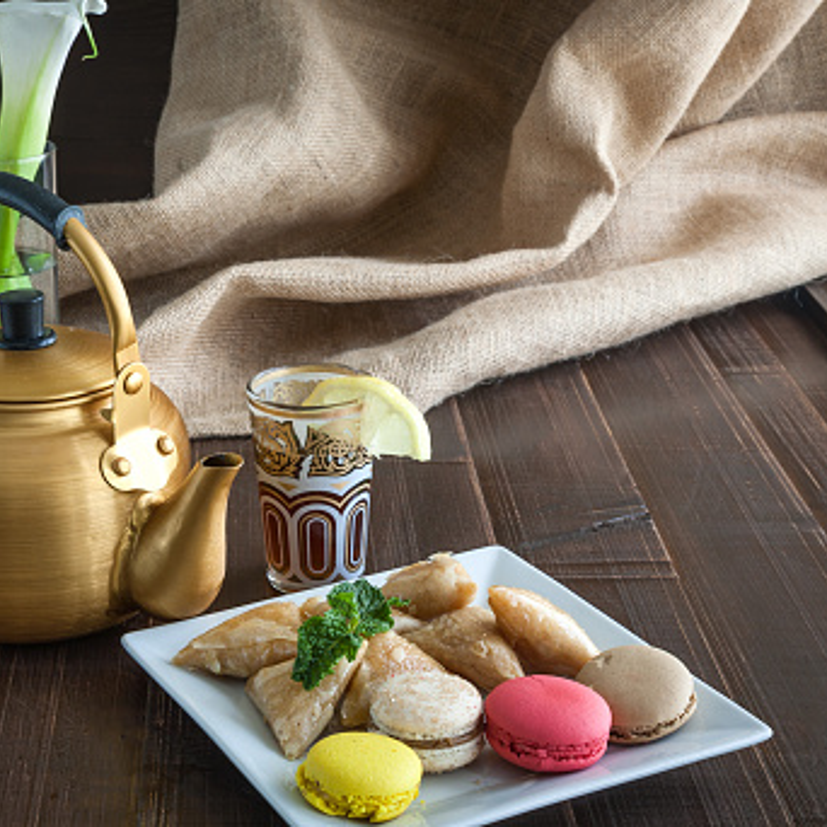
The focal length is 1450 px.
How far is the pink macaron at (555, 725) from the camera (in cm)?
67.4
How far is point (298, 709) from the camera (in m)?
0.721
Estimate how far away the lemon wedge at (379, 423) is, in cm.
86.6
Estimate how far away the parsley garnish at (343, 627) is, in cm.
73.3
